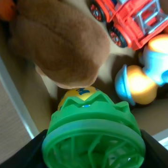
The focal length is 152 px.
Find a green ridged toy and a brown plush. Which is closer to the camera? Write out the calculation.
Green ridged toy: at (92, 133), depth: about 6.3 cm
Brown plush: at (59, 44), depth: about 14.6 cm
Compare the depths: 6.3 < 14.6
Answer: green ridged toy
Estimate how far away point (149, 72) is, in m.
0.179
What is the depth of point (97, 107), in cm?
7.3
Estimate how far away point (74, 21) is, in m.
0.148
